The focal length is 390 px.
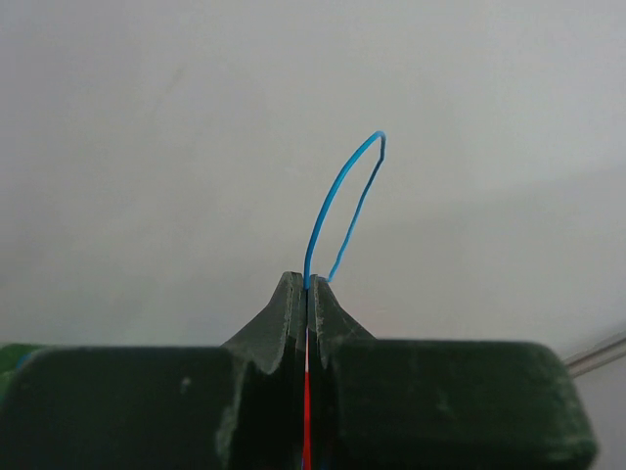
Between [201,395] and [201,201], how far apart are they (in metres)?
0.252

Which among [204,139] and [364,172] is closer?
[204,139]

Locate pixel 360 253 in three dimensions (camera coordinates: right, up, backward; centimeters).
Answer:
(4.2, -1.5, -35.0)

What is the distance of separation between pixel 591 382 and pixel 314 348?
2.748 feet

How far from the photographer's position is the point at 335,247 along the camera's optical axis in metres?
0.336

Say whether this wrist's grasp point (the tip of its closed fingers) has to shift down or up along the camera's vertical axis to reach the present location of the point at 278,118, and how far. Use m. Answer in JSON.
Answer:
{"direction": "up", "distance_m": 0.090}

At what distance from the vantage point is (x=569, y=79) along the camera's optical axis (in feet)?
0.833

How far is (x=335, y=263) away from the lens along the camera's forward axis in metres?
0.355

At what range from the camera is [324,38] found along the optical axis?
203mm

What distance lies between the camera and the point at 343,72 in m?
0.219

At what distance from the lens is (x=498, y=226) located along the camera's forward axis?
14.11 inches

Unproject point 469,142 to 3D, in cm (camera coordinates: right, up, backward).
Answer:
(11.3, 6.8, -27.7)

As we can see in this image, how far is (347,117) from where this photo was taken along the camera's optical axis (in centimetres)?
24.1

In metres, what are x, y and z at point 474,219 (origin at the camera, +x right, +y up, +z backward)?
(0.145, 0.015, -0.344)

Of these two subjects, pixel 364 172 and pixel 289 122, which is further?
pixel 364 172

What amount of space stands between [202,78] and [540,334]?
2.005 feet

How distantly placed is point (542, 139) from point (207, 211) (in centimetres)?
25.7

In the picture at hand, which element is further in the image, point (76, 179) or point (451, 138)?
point (451, 138)

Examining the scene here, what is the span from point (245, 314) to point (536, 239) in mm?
306

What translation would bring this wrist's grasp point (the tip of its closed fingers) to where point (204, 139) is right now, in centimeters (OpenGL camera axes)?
(-6.3, 7.8, -8.5)

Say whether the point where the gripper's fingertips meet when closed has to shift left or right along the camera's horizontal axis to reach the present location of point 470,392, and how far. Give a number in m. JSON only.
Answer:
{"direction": "right", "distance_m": 0.016}

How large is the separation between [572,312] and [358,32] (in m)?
0.540

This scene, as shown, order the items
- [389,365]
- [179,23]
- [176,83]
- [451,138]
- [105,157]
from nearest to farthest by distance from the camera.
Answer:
[389,365] < [179,23] < [176,83] < [105,157] < [451,138]

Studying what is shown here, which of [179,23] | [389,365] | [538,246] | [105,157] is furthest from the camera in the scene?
[538,246]

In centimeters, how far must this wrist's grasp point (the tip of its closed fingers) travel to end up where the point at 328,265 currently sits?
20.7

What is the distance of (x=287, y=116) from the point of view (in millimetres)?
233

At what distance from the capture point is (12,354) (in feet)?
1.185
